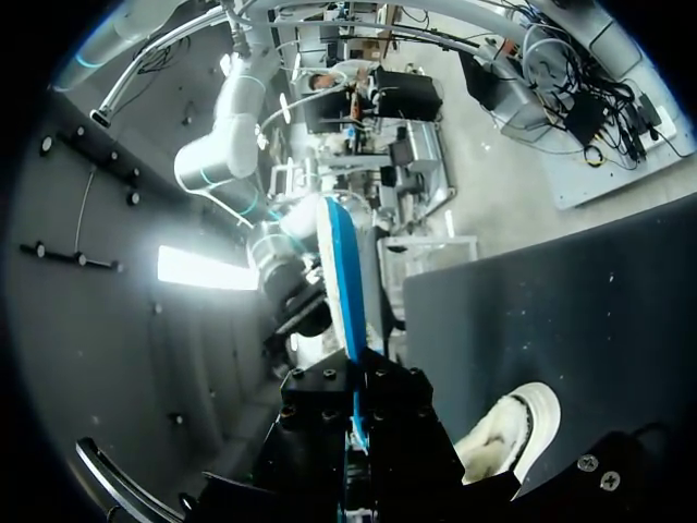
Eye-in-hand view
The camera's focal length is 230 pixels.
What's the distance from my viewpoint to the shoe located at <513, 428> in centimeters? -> Approx. 14.6 cm.
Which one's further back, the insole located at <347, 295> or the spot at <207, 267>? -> The spot at <207, 267>.
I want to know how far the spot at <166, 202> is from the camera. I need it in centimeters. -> Approx. 191.8 cm.
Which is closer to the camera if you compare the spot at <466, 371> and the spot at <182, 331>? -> The spot at <466, 371>.
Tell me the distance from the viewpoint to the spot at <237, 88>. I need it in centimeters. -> Approx. 35.6 cm.
